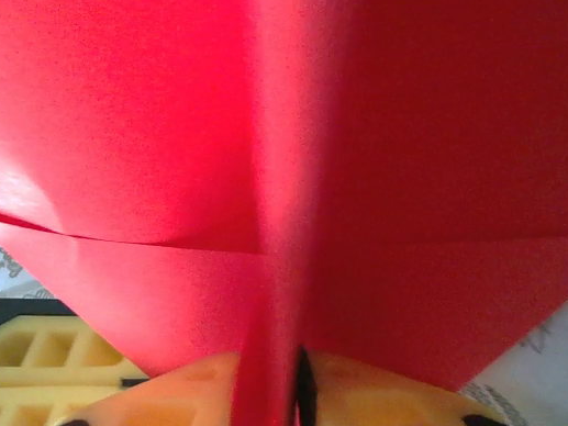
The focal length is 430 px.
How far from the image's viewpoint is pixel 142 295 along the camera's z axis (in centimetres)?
8.0

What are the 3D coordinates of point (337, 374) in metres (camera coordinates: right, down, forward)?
(0.010, 0.029, 0.077)

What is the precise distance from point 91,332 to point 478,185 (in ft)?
0.319

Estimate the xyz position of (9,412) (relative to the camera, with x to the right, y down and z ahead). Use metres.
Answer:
(-0.059, 0.043, 0.090)

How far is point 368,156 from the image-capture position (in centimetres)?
6.3

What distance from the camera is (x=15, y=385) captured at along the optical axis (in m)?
0.096

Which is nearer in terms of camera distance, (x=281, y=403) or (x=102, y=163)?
(x=102, y=163)

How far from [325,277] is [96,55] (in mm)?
49

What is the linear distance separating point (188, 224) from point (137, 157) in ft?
0.046

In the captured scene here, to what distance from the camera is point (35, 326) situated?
11.0 cm

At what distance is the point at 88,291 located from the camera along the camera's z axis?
3.17 inches

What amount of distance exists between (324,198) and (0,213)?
0.055 meters

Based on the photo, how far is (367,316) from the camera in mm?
76

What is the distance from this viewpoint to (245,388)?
0.281 feet

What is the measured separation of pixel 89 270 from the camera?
78 millimetres

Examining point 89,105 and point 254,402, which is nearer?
point 89,105

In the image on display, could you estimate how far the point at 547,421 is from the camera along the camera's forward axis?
0.234 feet

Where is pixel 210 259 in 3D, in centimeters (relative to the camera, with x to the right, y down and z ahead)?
(-1.3, 0.8, 7.5)

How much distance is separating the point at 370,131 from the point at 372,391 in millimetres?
43

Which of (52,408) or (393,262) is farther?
(52,408)
